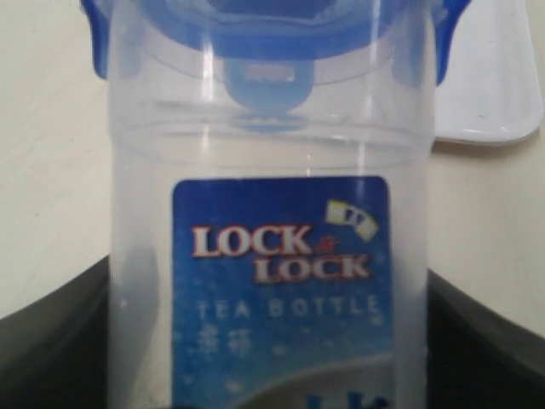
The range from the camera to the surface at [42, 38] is 352 millimeters.
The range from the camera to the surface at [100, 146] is 259 millimeters.
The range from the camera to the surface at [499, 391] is 63 millimeters.
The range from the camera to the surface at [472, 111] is 236 millimeters.
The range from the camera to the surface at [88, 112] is 282 millimeters.
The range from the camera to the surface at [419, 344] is 95 millimeters.
